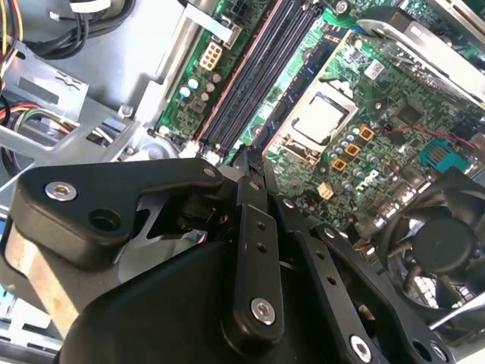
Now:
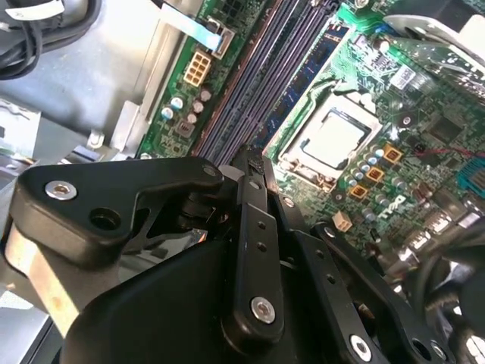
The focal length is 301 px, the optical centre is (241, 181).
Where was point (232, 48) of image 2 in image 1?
[239, 41]
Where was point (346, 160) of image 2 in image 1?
[329, 137]
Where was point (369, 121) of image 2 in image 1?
[347, 105]
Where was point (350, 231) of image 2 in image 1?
[332, 201]
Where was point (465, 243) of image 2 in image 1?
[420, 205]
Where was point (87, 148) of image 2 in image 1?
[116, 119]
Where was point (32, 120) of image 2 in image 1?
[82, 91]
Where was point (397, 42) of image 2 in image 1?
[367, 40]
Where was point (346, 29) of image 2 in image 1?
[329, 29]
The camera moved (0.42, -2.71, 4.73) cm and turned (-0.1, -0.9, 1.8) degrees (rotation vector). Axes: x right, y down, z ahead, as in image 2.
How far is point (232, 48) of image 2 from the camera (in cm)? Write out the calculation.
Match in image 1: (239, 41)
Lens distortion: small
Corrected for the turn = (239, 41) rotated by (0.1, 0.9, -1.8) degrees = (239, 40)
Disparity in y = 40 − 48 = -8 px, too small to triangulate
Depth by eye ≈ 18.1 cm
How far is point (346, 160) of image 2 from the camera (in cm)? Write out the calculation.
Match in image 1: (329, 137)
Lens distortion: small
Corrected for the turn = (329, 137) rotated by (0.1, 0.9, -1.8) degrees = (333, 133)
Disparity in y = 133 − 160 = -27 px
Pixels from centre = 133 − 181 = -48 px
Depth = (focal length × move down − pixels from centre × move ahead) ÷ disparity = (301 × (-2.71) − (-48) × 4.73) ÷ (-27) = (-815.71 − (-227.04)) ÷ (-27) = -588.67 ÷ (-27) = 21.8 cm
